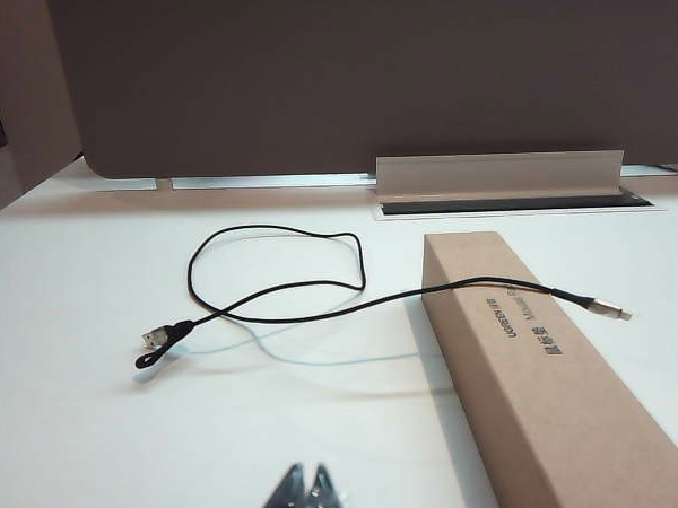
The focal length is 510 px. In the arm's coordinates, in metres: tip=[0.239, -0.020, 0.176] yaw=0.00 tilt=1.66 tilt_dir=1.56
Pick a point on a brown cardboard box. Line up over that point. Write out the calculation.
Brown cardboard box: pixel (542, 385)
Where the gripper would land: below the picture
Error right in the picture: about 0.101 m
Error up in the picture: about 0.150 m
Picture right, in the arm's axes = (cos(yaw), sin(yaw)) = (cos(0.00), sin(0.00)) = (1.000, 0.000)
Picture up, in the arm's axes = (-sin(yaw), cos(yaw)) = (0.000, 1.000)
Move = error right * picture right + error up * picture up = 0.101 * (1.000, 0.000) + 0.150 * (0.000, 1.000) = (0.101, 0.150) m
New position = tip + move = (0.239, -0.020) + (0.101, 0.150) = (0.340, 0.130) m
Distance to move = sqrt(0.101^2 + 0.150^2) = 0.181 m
Already lined up (within 0.02 m)? 0.181 >= 0.02, so no
